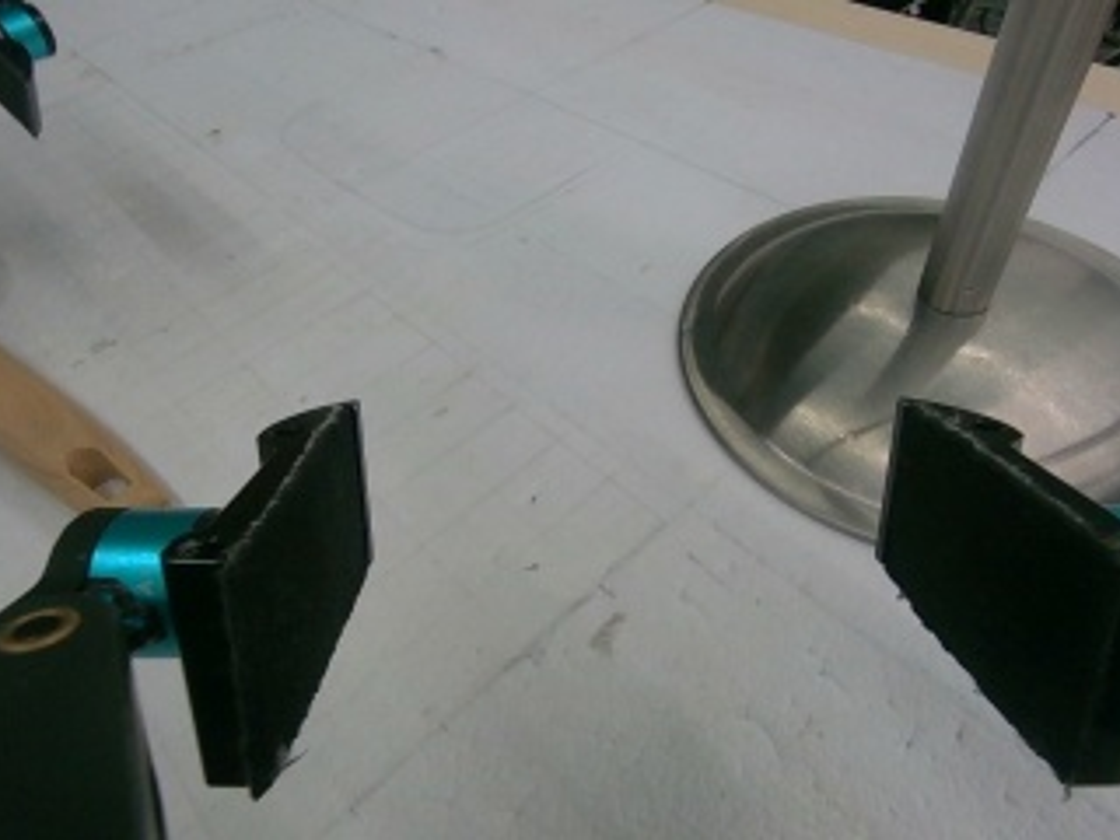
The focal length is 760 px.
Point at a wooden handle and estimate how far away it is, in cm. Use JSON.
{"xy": [29, 418], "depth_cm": 21.2}
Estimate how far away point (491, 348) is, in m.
0.238
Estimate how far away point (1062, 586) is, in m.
0.072
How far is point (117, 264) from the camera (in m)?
0.289
